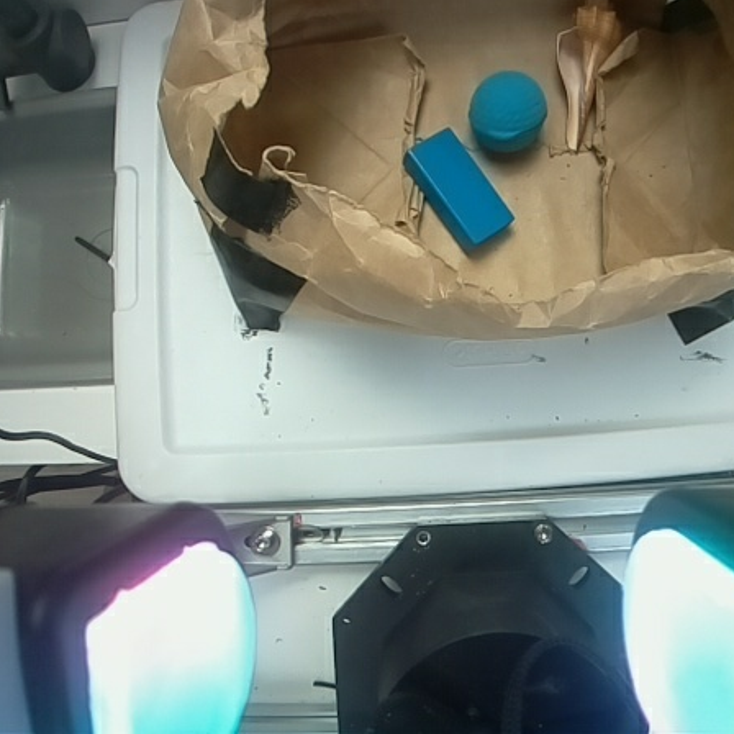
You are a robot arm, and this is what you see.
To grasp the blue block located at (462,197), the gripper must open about 31 mm.
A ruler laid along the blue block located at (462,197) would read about 61 mm.
